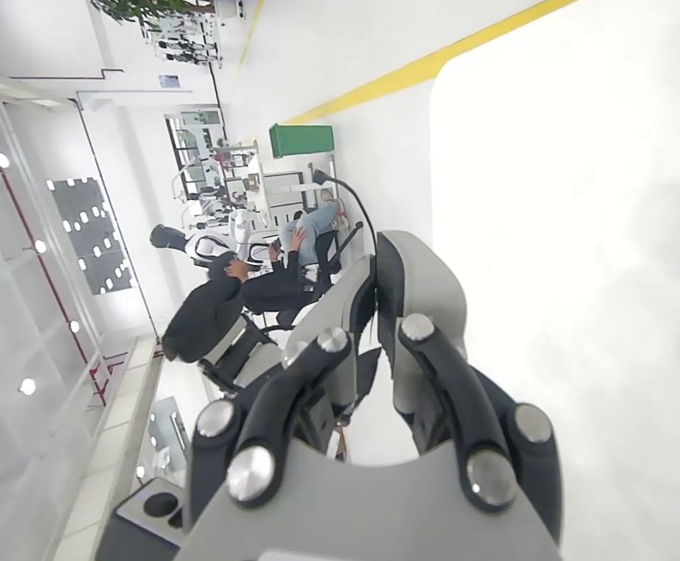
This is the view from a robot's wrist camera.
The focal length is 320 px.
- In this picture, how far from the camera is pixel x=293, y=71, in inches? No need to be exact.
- Approx. 121 in
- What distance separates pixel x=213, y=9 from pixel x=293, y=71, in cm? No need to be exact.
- Approx. 233 cm
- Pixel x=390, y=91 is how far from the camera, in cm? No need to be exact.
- Approx. 163 cm
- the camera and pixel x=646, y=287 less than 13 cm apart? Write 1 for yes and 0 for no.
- 0
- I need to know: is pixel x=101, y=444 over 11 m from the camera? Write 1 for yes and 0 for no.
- 0
